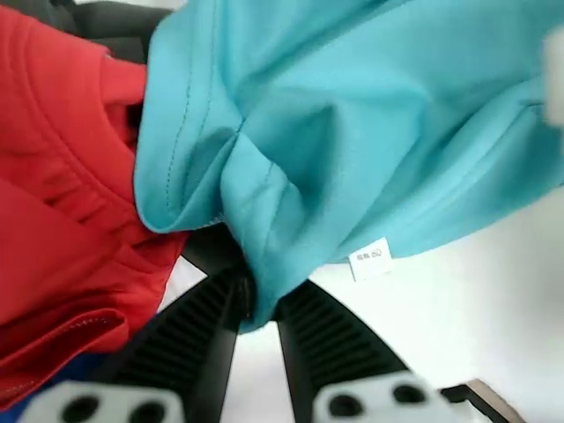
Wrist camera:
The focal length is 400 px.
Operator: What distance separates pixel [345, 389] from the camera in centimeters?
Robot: 7.6cm
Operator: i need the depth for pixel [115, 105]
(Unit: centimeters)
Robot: 11.8cm
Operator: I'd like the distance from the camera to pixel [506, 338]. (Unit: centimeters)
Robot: 21.0cm
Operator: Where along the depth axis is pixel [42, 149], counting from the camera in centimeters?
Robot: 11.4cm
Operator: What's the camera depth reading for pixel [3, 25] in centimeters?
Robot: 10.2cm
